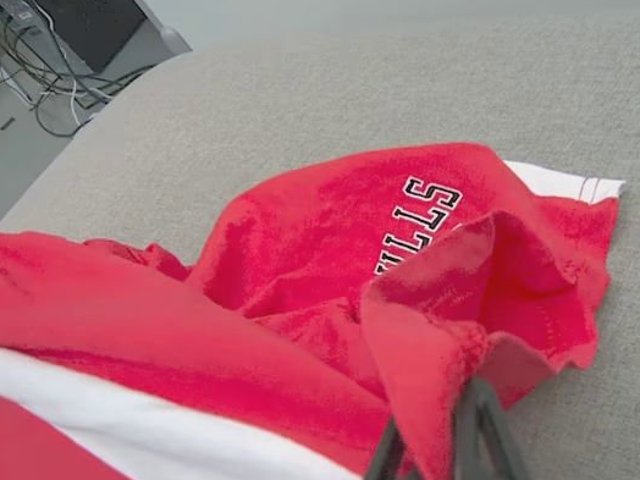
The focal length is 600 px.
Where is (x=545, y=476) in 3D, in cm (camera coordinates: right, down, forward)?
(7.5, 8.0, 18.8)

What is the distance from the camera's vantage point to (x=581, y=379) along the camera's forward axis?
0.663 feet

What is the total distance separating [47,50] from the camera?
1.543m

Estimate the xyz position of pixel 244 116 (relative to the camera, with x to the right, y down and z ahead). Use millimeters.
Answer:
(-55, -93, 486)

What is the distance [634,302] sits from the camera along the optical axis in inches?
8.30

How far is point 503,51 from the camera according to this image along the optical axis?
15.10 inches

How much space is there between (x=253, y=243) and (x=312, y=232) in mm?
28

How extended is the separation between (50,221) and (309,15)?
514 mm

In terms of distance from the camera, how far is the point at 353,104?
1.382ft

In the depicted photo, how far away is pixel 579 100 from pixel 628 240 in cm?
10.9

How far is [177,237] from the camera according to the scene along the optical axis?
0.406m

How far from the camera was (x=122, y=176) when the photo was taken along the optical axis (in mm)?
519

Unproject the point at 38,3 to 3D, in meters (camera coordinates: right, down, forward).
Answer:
(-0.598, -0.508, 1.462)

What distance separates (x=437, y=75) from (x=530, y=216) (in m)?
0.207

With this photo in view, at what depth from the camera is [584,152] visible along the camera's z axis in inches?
11.00

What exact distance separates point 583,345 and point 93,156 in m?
0.497

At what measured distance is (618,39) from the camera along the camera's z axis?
0.338 m

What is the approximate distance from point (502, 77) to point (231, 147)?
0.202 m
